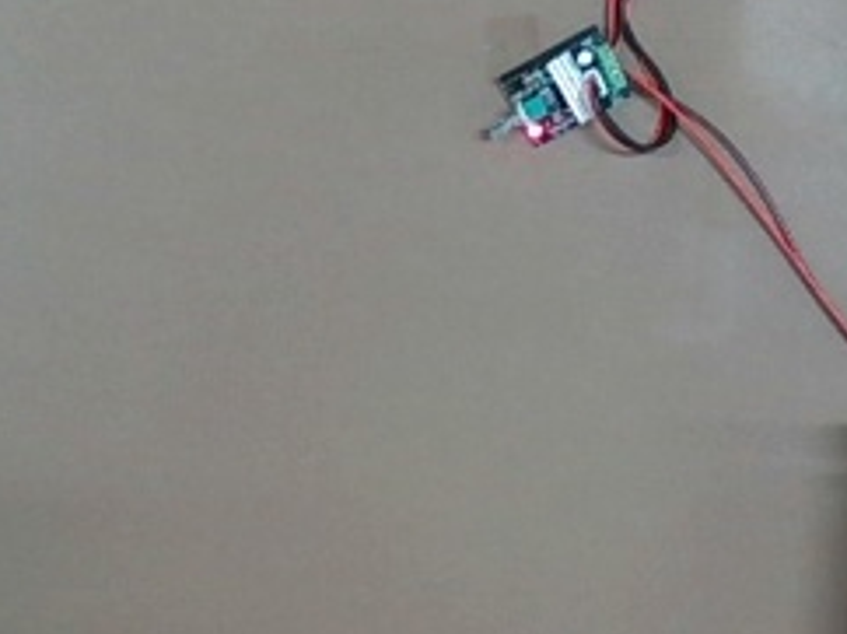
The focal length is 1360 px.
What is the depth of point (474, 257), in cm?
61.3
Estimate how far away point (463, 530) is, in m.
0.628
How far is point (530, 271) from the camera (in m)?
0.615
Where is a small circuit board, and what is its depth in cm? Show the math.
Position in the image: (554, 92)
Opposite edges: (489, 129), (618, 58)
Span in pixels = sqrt((618 - 489)^2 + (129 - 58)^2) = 147 px
Actual span ≈ 6.4 cm
Distance from the camera = focal length * actual span / span in pixels = 1360 * 6.4 / 147 = 59.2 cm
